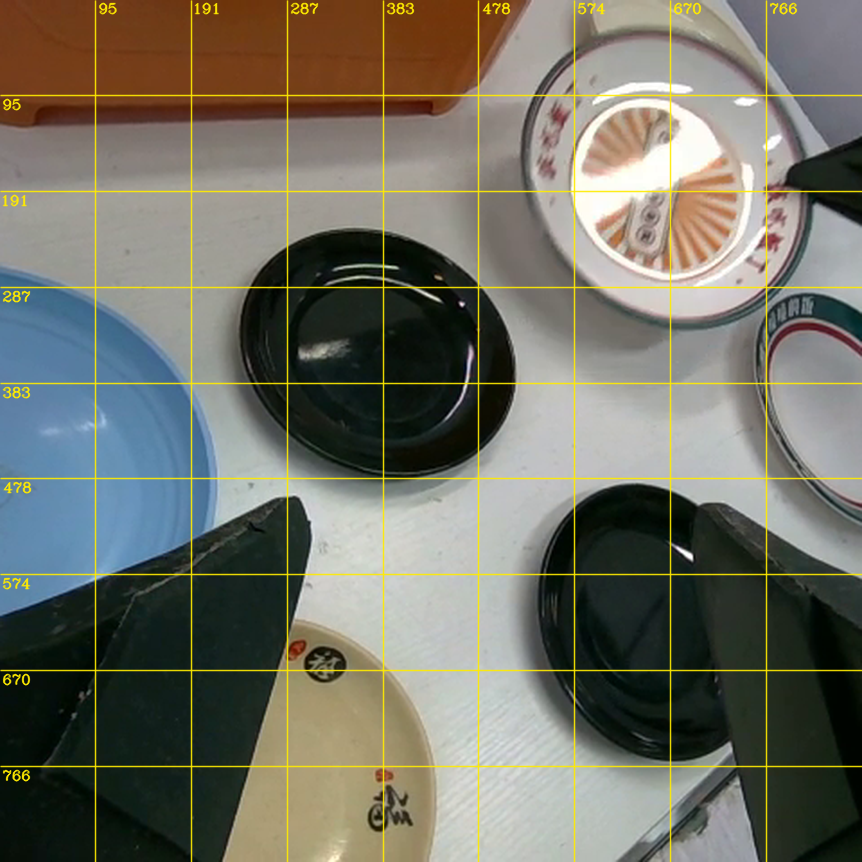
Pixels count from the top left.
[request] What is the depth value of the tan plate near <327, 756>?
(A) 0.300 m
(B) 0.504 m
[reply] (A)
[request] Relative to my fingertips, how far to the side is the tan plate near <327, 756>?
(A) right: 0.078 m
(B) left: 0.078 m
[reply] (B)
